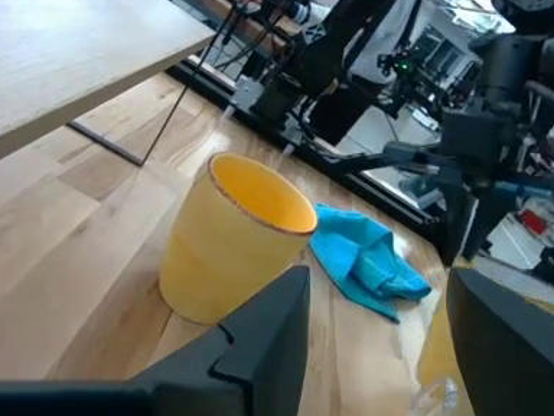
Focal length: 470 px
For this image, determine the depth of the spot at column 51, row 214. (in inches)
I'd say 14.3in.
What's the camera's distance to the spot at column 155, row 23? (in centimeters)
34.3cm or so.
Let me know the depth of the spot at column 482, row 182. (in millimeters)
Looks like 398mm.
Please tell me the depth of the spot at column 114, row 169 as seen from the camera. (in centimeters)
Roughly 45.7cm.
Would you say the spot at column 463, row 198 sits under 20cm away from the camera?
No.
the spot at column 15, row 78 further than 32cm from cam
No.
